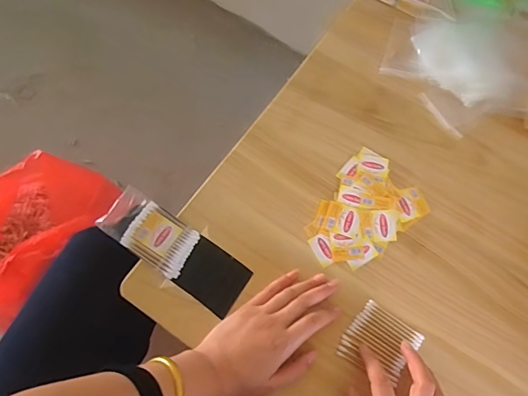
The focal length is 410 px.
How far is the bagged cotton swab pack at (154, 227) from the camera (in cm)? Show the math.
Endpoints: (111, 206), (187, 258)
Physical size ≈ 11.1 cm
Size in the image = √((187 - 111)² + (258 - 206)²) = 92 px
Depth = focal length · physical size / size in the image = 410 · 11.1 / 92 = 49.5 cm
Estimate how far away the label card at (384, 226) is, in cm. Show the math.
Endpoints: (384, 209), (384, 242)
Physical size ≈ 4.0 cm
Size in the image = 242 - 209 = 33 px
Depth = focal length · physical size / size in the image = 410 · 4.0 / 33 = 49.7 cm
